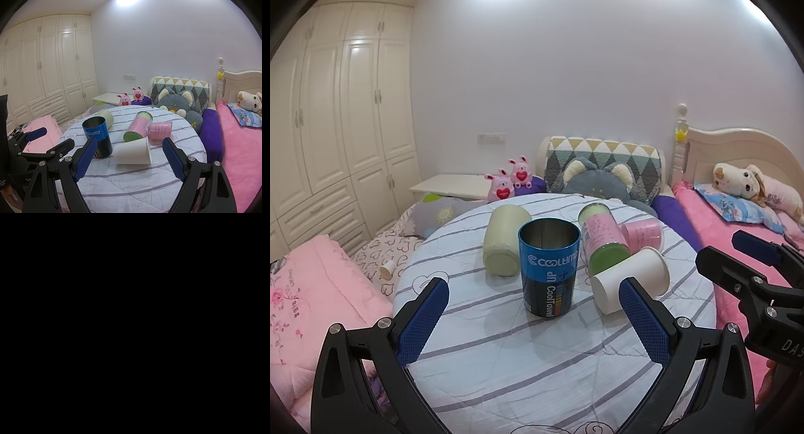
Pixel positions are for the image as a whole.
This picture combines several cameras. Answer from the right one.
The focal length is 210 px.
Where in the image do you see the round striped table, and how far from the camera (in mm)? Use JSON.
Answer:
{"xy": [537, 367], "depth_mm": 177}

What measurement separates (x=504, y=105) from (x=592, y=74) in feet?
2.122

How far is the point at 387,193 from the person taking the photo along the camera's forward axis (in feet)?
5.182

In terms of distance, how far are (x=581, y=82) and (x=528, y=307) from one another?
4.203 feet

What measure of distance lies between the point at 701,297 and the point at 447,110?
6.246ft

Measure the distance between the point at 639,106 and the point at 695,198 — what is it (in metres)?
0.625

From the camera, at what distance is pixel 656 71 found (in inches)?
31.97

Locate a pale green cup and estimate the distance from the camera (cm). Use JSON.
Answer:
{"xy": [504, 243], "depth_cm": 28.8}

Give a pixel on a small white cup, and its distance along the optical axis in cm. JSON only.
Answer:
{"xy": [388, 269], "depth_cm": 86.2}

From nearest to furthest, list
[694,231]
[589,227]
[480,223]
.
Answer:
[589,227], [480,223], [694,231]

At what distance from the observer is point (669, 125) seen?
37.33 inches

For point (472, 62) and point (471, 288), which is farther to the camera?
point (472, 62)

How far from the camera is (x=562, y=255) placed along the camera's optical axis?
193mm

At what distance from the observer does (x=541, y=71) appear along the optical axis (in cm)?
109.0

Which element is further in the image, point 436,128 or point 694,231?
point 436,128

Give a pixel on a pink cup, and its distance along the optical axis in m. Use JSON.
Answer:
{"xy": [644, 235], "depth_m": 0.309}

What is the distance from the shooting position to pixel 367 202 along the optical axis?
4.531ft

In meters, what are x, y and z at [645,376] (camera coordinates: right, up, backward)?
(0.119, -0.166, -0.145)

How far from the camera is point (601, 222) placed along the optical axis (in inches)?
12.55

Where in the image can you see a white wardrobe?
[337,117]

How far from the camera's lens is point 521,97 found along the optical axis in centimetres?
122.8

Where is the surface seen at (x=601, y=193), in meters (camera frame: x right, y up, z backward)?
(0.333, 0.127, -0.957)
